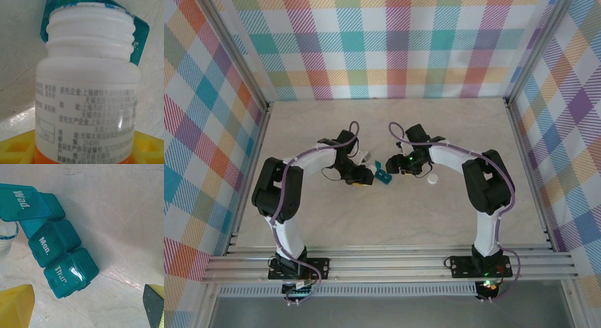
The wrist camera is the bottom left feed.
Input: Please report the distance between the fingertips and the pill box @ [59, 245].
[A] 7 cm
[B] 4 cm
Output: B
